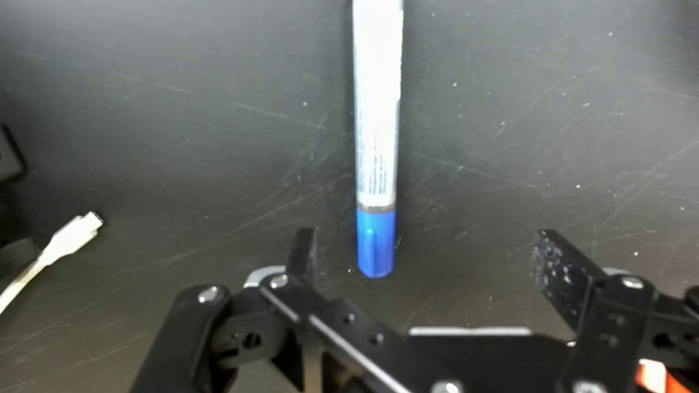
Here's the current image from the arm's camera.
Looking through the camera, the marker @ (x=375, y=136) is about 0.16 meters away.
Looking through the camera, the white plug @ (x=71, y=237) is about 0.18 meters away.
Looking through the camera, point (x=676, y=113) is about 0.18 meters away.
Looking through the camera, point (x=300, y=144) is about 0.18 meters away.
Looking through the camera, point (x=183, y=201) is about 0.19 meters away.
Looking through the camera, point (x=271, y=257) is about 0.20 meters away.
